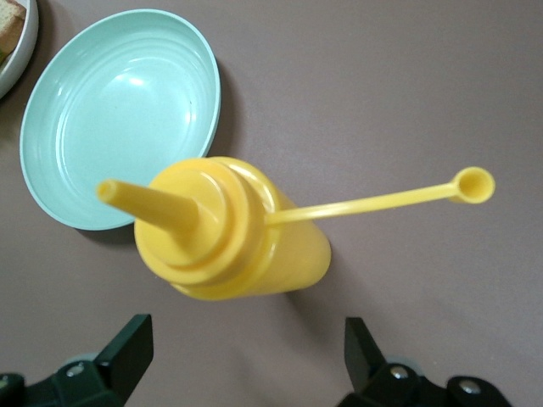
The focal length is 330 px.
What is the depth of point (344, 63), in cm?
25.6
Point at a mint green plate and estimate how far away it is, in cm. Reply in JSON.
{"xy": [123, 106], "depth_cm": 30.1}
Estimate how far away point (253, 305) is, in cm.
23.6
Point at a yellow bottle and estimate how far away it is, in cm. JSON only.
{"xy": [204, 236], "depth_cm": 8.8}
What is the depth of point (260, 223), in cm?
9.6
